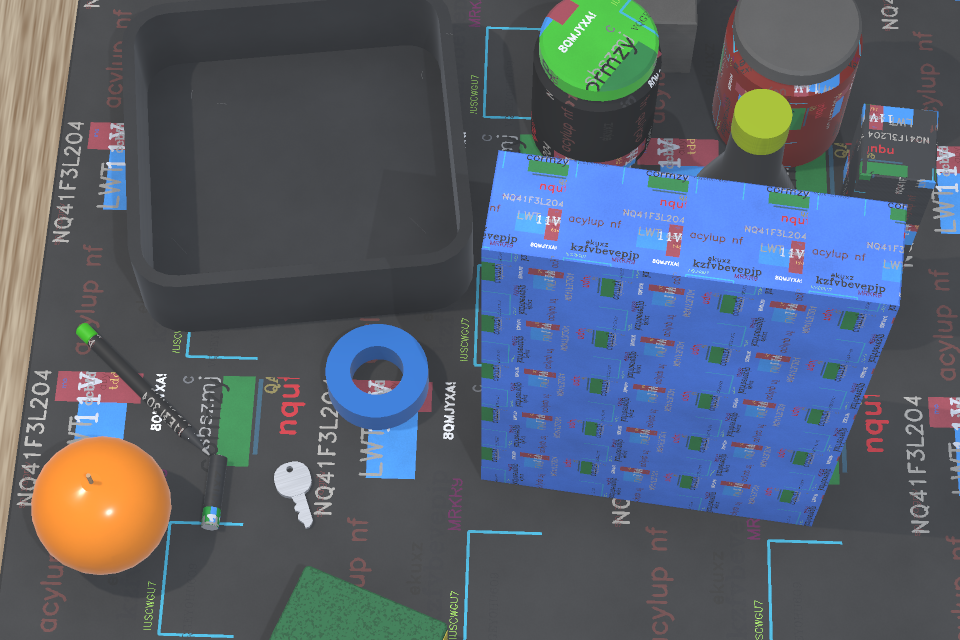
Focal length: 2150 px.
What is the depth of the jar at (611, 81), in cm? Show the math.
Real span ~ 7.5 cm
Opposite edges: (533, 71), (657, 87)
Span in the image = sqrt((657 - 533)**2 + (87 - 71)**2) = 125 px
Distance = focal length * real span / span in the image = 2150 * 7.5 / 125 = 129.0 cm
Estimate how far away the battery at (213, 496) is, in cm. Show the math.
Real span ~ 4.6 cm
Opposite edges: (209, 529), (219, 455)
Span in the image = sqrt((219 - 209)**2 + (529 - 455)**2) = 75 px
Distance = focal length * real span / span in the image = 2150 * 4.6 / 75 = 131.9 cm
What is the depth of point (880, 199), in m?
1.16
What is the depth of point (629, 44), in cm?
127.9
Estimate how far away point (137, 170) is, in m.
1.29
